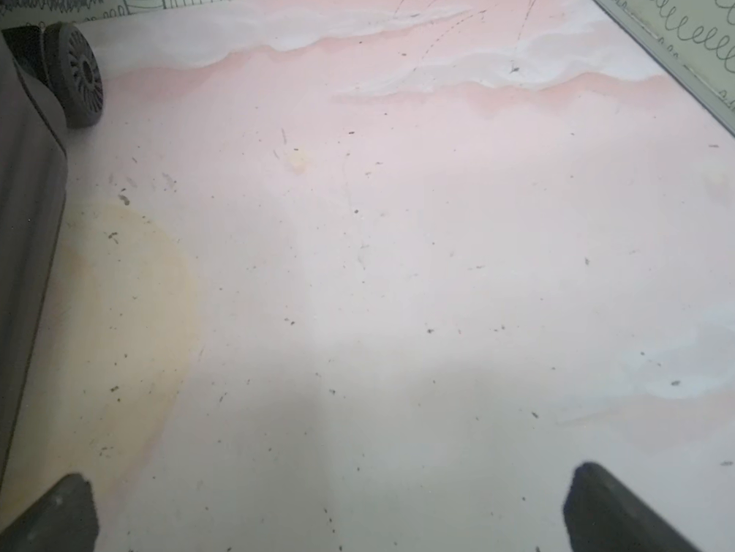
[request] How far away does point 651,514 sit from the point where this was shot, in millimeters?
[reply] 88 mm
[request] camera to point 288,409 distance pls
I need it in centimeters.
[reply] 18.2 cm
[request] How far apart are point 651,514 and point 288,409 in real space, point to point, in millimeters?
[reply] 120 mm
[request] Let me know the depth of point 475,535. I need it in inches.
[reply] 6.4 in
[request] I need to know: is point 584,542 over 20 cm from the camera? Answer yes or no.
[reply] no
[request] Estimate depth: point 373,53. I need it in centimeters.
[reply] 31.2 cm
